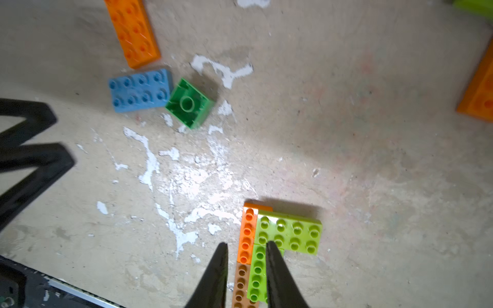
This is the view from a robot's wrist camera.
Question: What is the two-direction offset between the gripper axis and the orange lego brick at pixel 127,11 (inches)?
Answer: Shift 4.5 inches left and 5.0 inches up.

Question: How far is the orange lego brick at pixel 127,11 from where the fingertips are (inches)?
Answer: Roughly 8.6 inches.

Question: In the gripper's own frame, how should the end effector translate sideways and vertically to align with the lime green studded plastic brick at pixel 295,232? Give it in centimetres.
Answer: It's 4.8 centimetres right and 5.3 centimetres down.

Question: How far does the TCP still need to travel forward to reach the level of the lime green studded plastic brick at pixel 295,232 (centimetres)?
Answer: 5.8 centimetres from the fingertips.

